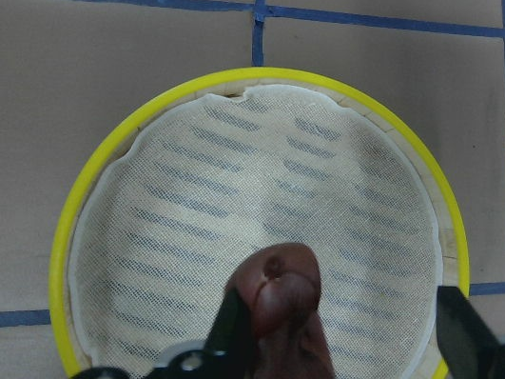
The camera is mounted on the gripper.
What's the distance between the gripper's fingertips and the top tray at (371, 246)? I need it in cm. Approximately 12.2 centimetres.
